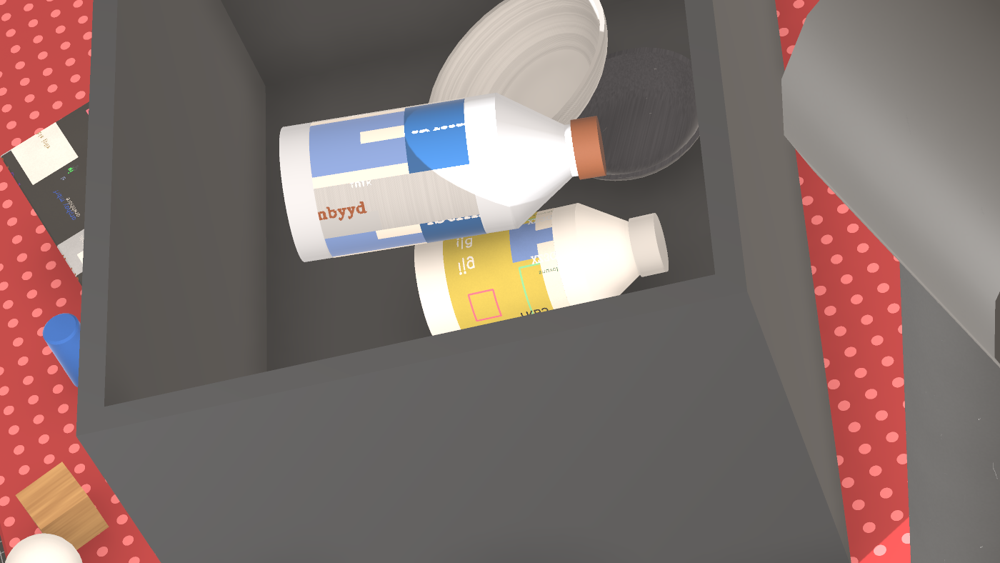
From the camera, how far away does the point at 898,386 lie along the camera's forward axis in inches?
64.19

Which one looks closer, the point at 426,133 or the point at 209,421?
the point at 209,421

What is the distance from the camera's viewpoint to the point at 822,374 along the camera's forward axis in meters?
1.63

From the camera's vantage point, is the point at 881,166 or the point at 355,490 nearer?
the point at 881,166

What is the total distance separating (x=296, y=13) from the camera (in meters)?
1.82

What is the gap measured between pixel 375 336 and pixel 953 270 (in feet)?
2.91

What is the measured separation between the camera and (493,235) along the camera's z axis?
168.2cm

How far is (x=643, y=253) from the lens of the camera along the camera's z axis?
1.67m

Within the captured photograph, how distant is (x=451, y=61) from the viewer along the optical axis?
1.80 m

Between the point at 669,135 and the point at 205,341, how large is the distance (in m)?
0.28

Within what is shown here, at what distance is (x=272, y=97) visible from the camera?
1863mm

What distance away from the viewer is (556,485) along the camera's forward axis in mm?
1511

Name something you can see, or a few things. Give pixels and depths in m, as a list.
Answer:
- bowl (531, 56): 1.799 m

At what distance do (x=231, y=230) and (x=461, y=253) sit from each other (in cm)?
13.2

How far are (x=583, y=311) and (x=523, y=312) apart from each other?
9.97 inches

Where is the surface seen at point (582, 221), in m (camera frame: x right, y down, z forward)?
(0.041, -0.030, 1.673)

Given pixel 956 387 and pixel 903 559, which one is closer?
pixel 956 387

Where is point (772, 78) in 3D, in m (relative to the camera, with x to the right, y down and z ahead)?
(0.138, -0.103, 1.702)
